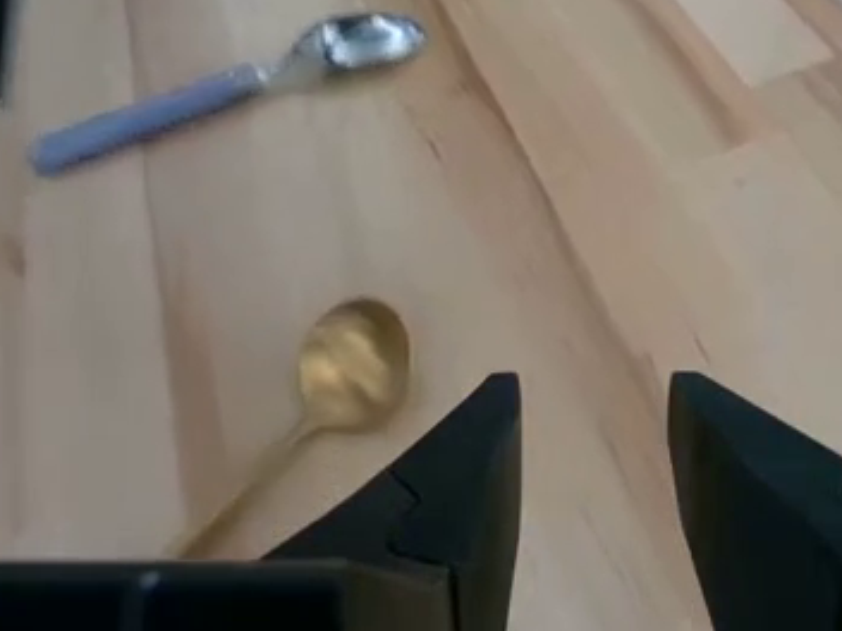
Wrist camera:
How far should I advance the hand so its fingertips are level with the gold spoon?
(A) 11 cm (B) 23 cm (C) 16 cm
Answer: (A)
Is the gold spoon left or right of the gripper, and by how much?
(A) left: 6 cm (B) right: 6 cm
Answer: (A)
